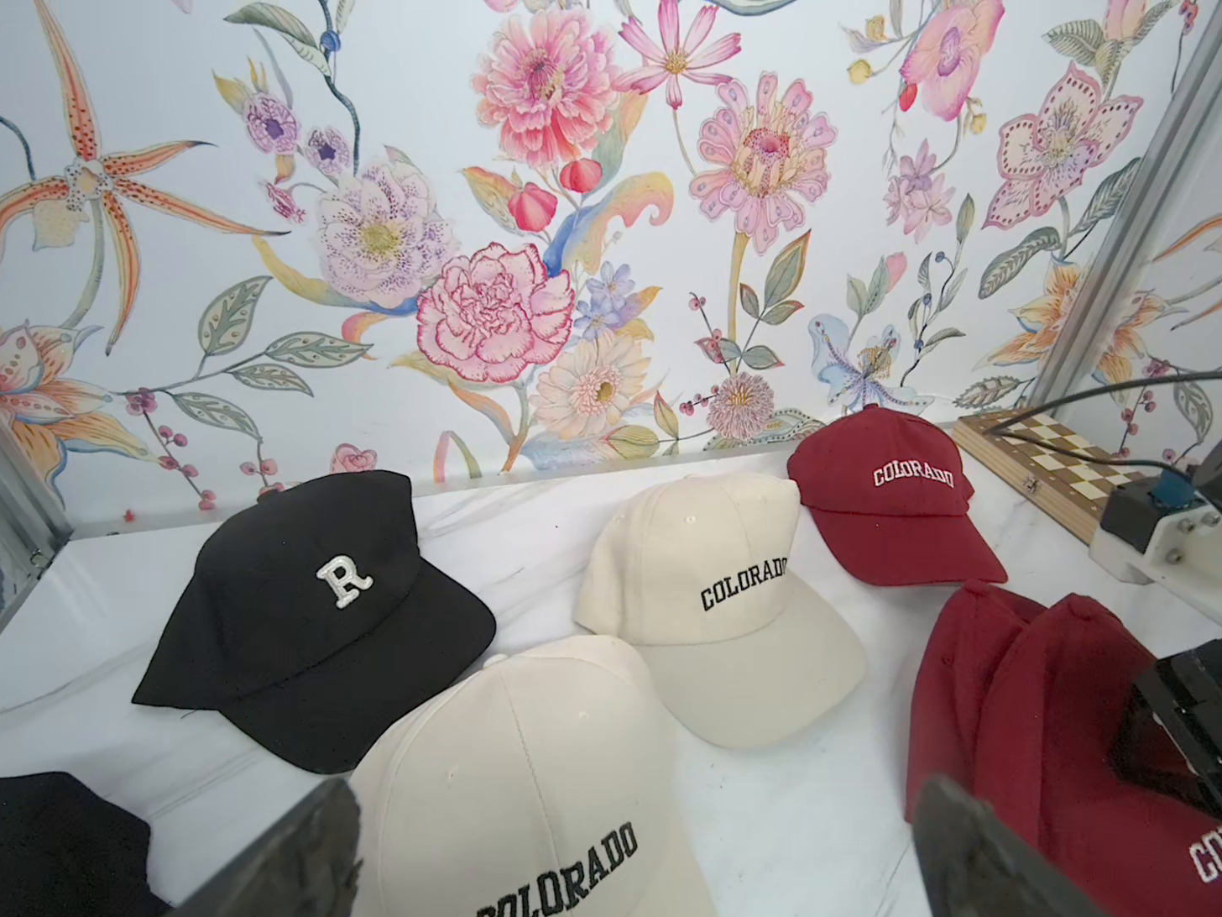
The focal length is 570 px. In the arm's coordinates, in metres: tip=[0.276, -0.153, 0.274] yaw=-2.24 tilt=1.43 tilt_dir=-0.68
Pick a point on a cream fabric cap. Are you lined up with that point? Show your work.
Cream fabric cap: at (539, 766)
Where the gripper would land if lowered vertically: below the picture
Gap right in the picture ≈ -0.037 m
Gap up in the picture ≈ 0.098 m
Picture right, in the arm's axes = (cos(yaw), sin(yaw)) = (cos(-2.24), sin(-2.24)) = (-0.620, -0.784)
Picture up, in the arm's axes = (-sin(yaw), cos(yaw)) = (0.784, -0.620)
Move = gap right × picture right + gap up × picture up = -0.037 × (-0.620, -0.784) + 0.098 × (0.784, -0.620) = (0.100, -0.032) m
New position = tip + move = (0.276, -0.153) + (0.100, -0.032) = (0.376, -0.185) m
Distance to move = √(0.100² + (-0.032)²) = 0.105 m
Lined up (within 0.02 m)? 0.105 ≥ 0.02, so no
